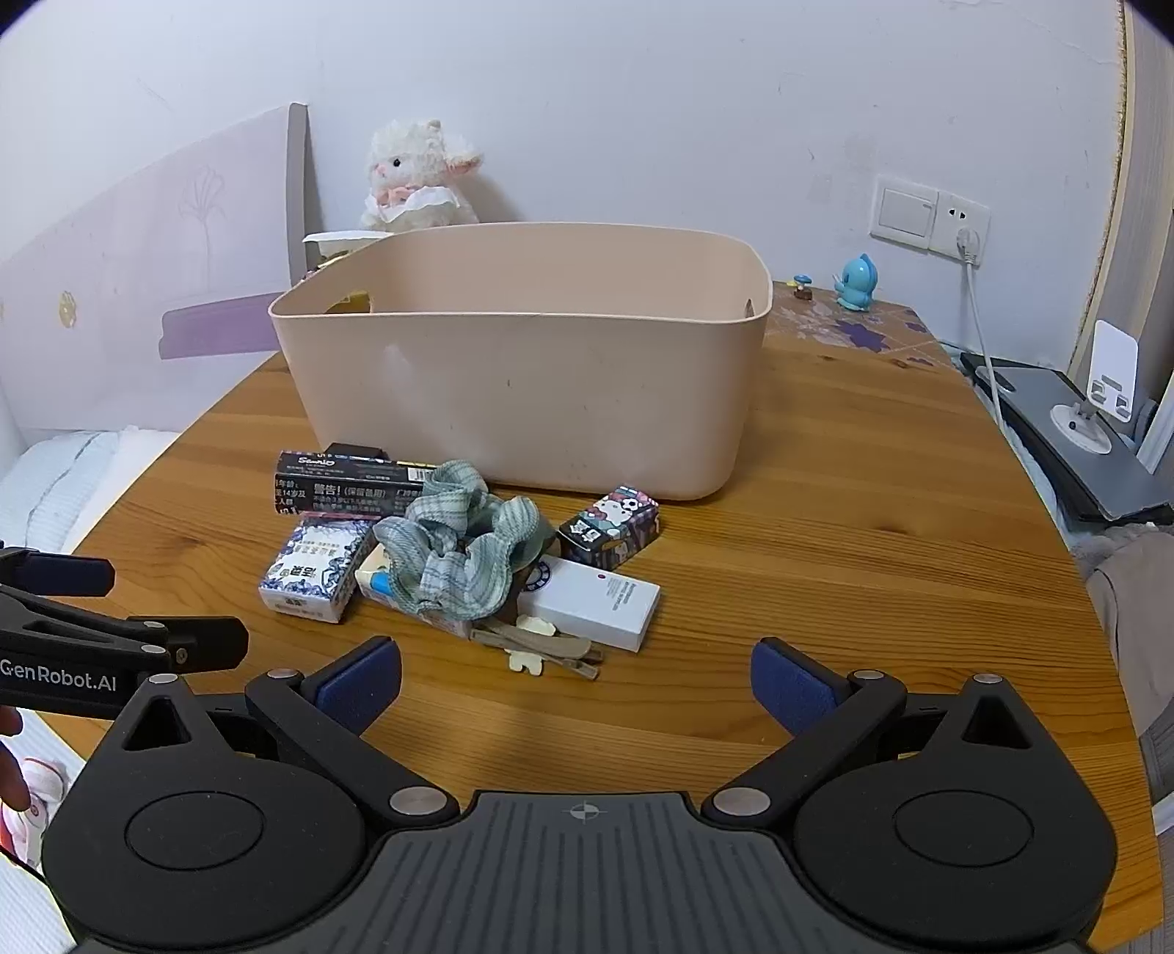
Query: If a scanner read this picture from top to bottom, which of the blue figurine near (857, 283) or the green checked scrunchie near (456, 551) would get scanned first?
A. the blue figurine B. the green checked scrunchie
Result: A
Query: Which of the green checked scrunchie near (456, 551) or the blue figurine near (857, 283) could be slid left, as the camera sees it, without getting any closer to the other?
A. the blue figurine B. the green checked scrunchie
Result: B
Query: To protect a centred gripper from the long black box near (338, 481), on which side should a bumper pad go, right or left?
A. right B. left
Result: B
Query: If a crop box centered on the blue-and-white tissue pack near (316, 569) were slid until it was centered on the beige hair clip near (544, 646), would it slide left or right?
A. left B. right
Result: B
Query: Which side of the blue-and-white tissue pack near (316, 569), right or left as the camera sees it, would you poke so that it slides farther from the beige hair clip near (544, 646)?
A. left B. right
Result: B
